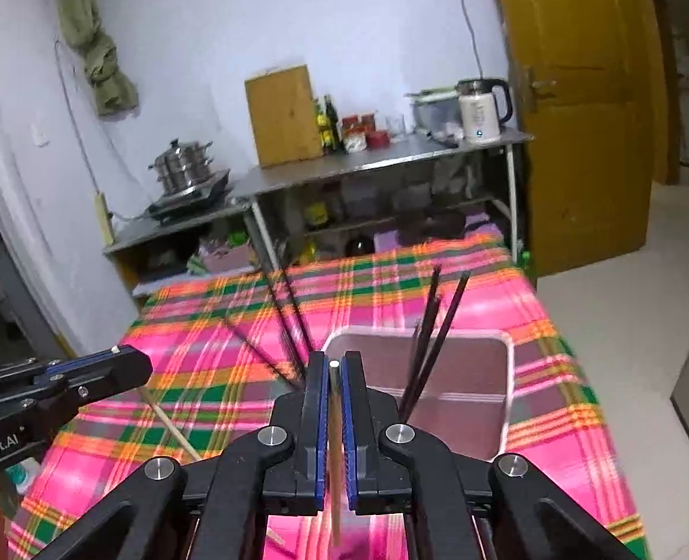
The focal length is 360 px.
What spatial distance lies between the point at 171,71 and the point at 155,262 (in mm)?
940

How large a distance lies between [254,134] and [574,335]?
165.3 centimetres

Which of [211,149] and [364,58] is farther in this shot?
[211,149]

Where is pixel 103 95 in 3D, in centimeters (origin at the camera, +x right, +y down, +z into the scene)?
(-116.6, -89.5, 131.6)

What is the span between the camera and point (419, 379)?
0.22m

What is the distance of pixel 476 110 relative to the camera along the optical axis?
1.13 metres

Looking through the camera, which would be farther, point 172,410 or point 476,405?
point 172,410

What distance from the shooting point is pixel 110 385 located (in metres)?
0.13

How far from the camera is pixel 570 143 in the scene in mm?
1254

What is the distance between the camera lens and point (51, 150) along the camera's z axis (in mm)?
1044

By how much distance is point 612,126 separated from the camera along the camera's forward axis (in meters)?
1.20

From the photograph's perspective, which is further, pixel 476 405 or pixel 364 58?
pixel 364 58

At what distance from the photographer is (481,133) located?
1.18 meters

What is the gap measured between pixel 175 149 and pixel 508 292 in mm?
1364

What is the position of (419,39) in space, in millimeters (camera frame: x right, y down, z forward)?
(350, -1083, 1365)

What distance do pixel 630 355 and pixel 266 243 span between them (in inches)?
59.78

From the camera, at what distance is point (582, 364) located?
3.697ft

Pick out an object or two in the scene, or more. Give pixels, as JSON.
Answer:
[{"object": "holder", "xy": [469, 395]}]
